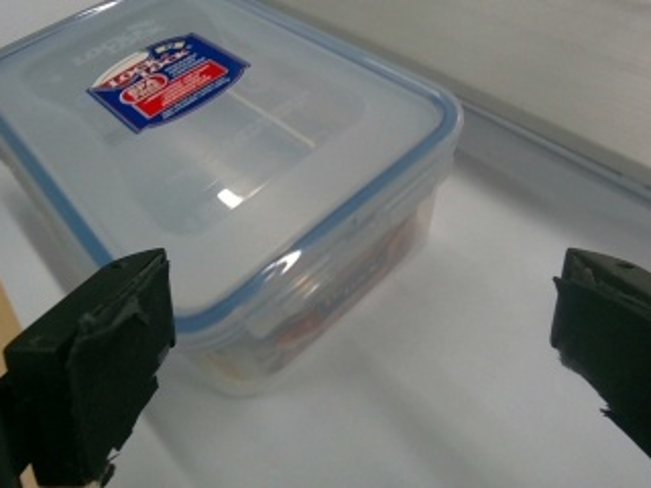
depth at the point at (x=119, y=456)	160 millimetres
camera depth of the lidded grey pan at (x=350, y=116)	not in this picture
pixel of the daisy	daisy not visible
pixel of the box	(x=208, y=173)
